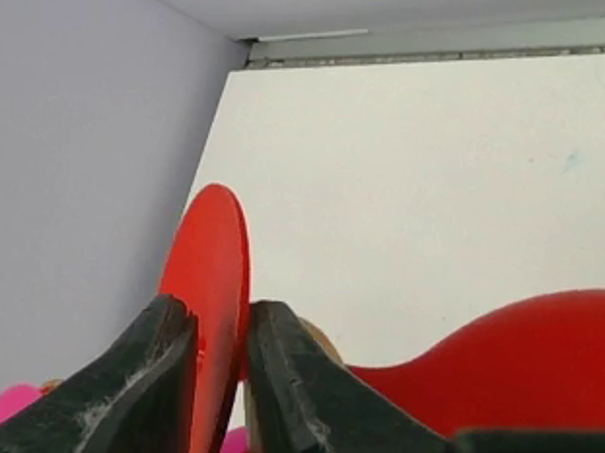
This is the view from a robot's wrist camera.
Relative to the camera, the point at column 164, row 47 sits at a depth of 83 cm.
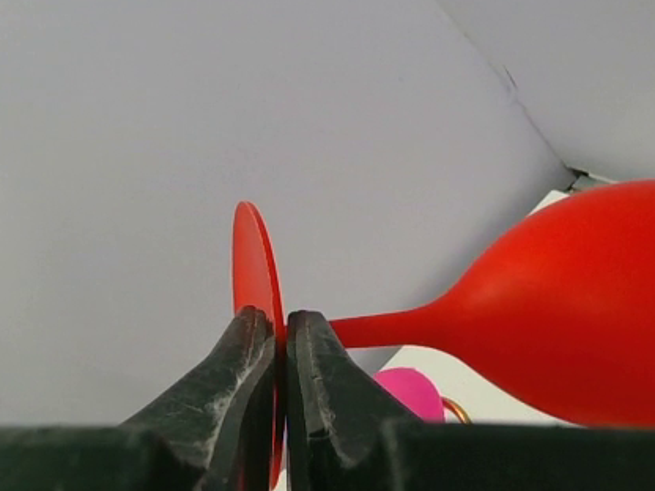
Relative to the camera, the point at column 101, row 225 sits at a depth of 70 cm.
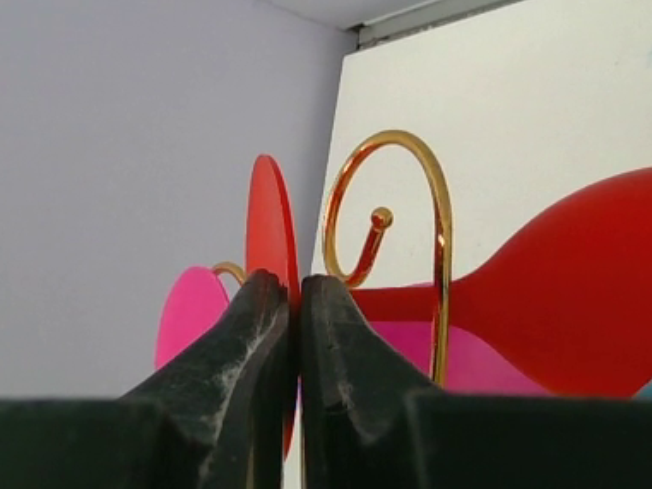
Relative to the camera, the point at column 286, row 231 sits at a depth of 14 cm.
